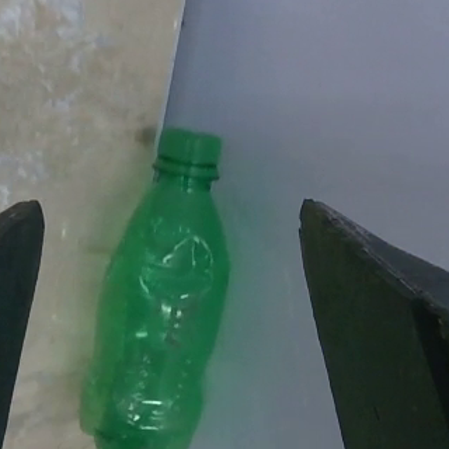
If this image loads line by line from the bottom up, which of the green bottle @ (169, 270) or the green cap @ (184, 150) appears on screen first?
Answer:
the green bottle
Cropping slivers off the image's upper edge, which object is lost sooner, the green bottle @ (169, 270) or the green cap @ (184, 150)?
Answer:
the green cap
